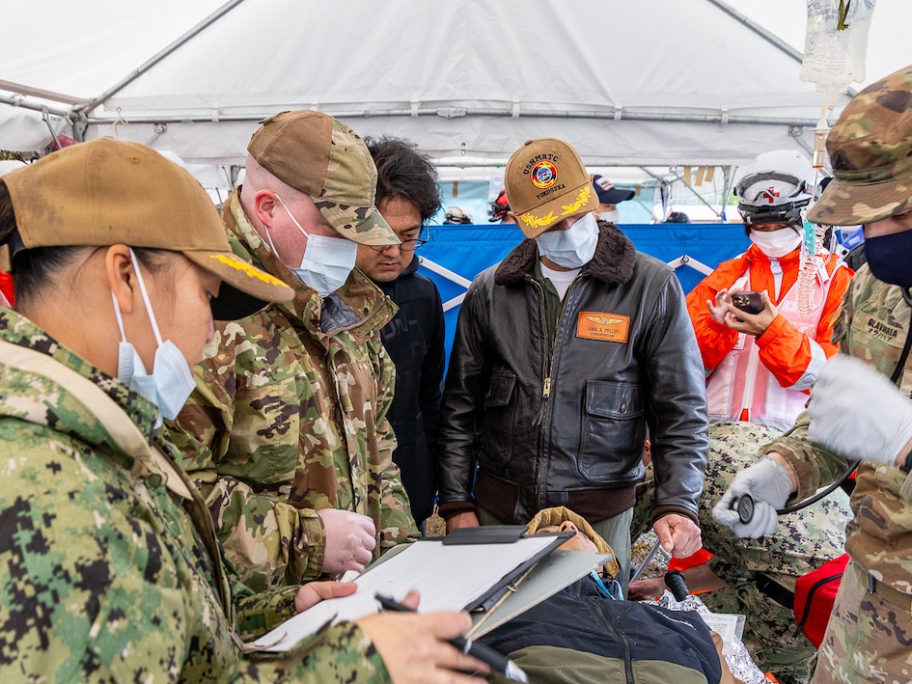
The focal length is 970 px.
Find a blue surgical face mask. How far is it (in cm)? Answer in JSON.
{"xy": [162, 368], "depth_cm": 75.1}
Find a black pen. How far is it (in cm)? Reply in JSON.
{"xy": [465, 645], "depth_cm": 70.8}
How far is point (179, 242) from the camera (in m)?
0.731
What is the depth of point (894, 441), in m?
1.015
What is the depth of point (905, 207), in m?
1.078
